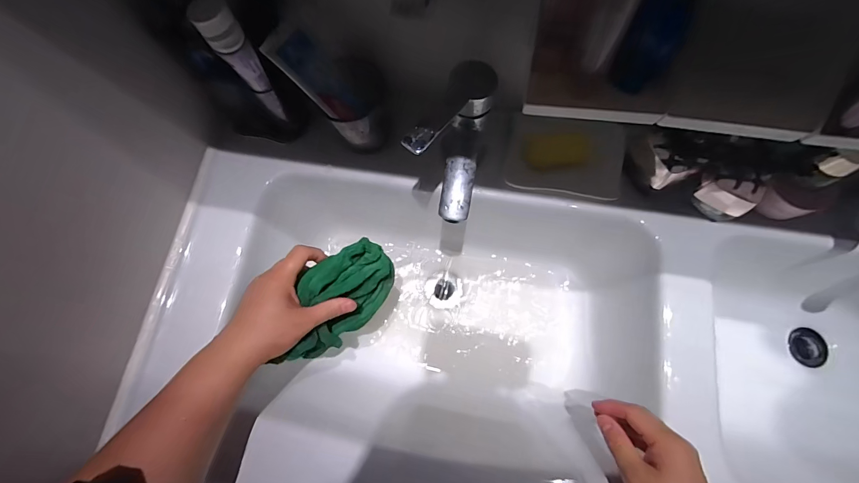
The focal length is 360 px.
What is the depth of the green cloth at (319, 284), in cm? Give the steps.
Edges: (268, 363), (388, 256)
Actual span ≈ 17.5 cm
Span in pixels = √((388 - 268)² + (363 - 256)²) = 161 px
Depth = focal length × actual span / span in pixels = 360 × 17.5 / 161 = 39.1 cm
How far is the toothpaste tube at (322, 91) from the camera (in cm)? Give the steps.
Edges: (272, 31), (380, 143)
Actual span ≈ 16.7 cm
Span in pixels = √((380 - 272)² + (143 - 31)²) = 156 px
Depth = focal length × actual span / span in pixels = 360 × 16.7 / 156 = 38.5 cm
